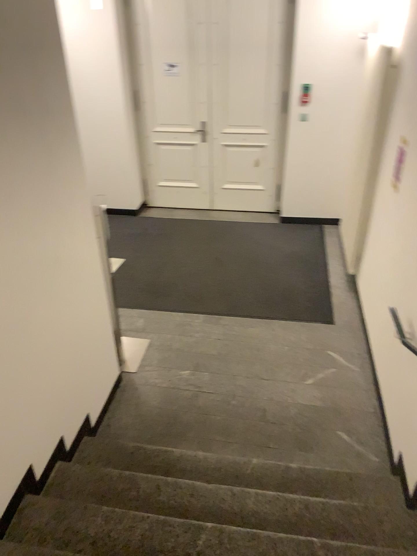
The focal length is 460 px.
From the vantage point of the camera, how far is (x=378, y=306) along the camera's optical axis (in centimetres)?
308

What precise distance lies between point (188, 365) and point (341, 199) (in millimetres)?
2107

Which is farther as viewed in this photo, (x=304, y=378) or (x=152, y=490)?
(x=304, y=378)

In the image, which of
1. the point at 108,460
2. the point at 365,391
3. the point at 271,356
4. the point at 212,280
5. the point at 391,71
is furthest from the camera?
the point at 212,280

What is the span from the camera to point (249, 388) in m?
3.44

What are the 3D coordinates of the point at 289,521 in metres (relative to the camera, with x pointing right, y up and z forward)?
(0.39, -1.20, 2.21)

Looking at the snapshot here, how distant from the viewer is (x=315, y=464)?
2.78 metres

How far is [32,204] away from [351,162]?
2.84m

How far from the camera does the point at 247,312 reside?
4.22 metres

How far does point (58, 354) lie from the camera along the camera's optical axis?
8.22 ft

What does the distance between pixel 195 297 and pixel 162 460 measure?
6.39ft

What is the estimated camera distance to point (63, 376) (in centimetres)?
257

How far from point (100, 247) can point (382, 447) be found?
7.22 feet

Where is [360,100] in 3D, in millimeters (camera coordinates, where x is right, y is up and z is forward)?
(1217, 1369, 3660)

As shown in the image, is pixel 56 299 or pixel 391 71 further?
pixel 391 71

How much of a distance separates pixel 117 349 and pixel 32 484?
134cm

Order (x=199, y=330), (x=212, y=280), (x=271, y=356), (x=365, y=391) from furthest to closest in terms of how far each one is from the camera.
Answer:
(x=212, y=280)
(x=199, y=330)
(x=271, y=356)
(x=365, y=391)

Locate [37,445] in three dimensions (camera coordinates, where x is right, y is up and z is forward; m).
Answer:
(-0.86, -0.87, 2.31)

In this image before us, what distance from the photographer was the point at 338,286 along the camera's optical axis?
15.0 feet

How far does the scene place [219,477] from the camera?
260 centimetres

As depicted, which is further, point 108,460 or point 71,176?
point 108,460

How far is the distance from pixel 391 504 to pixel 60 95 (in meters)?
2.73

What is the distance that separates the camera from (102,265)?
304 cm
